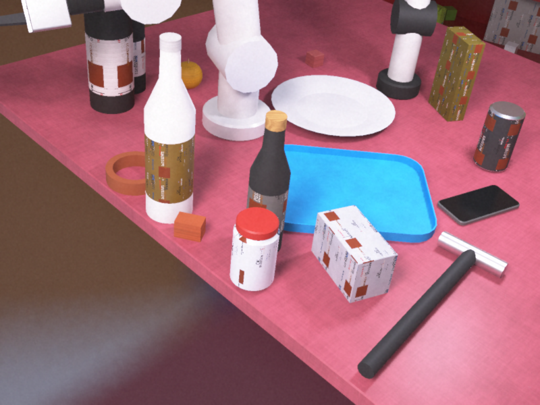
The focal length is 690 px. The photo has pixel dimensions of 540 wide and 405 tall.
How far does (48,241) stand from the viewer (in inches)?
76.60

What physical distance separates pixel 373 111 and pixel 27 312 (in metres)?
0.990

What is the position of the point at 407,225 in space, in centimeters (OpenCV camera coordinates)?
(23.0, 3.8, 115.1)

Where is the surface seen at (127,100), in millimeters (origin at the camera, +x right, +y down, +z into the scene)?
(-281, -201, 1360)

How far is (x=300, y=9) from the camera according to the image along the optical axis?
190.1cm

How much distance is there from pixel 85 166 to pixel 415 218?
58.0cm

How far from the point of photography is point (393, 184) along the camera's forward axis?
1.245 m

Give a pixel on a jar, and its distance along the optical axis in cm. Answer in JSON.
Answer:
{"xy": [254, 248], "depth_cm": 94.0}

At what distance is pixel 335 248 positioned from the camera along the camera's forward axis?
1003 mm

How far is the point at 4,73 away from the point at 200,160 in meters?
0.513

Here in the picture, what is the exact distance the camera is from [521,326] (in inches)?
38.92

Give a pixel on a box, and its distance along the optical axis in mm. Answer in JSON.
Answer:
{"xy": [455, 73], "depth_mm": 1408}

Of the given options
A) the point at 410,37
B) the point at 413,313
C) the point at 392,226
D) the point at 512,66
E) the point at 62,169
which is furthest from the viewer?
the point at 62,169

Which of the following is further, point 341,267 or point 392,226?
point 392,226

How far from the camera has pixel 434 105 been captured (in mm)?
1501

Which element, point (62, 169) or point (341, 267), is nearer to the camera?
point (341, 267)

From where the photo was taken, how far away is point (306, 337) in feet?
3.061

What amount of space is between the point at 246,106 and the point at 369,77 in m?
0.414

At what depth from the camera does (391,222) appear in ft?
3.785

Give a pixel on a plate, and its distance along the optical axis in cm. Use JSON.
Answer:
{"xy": [333, 105], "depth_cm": 146.3}
